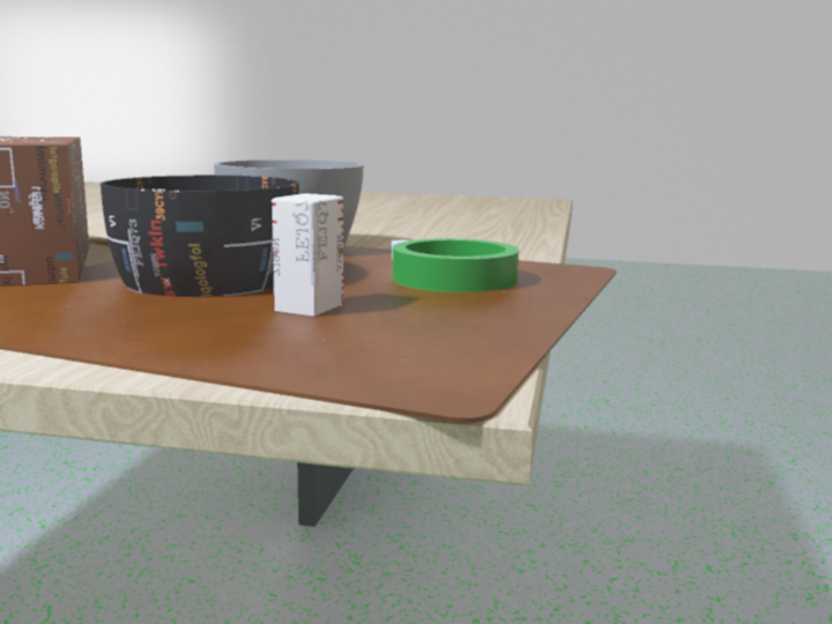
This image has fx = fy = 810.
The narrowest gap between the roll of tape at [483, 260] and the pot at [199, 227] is 71 millimetres.
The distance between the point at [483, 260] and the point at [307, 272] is 138 millimetres.
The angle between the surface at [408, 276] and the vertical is 0 degrees.
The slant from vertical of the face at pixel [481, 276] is 0 degrees.
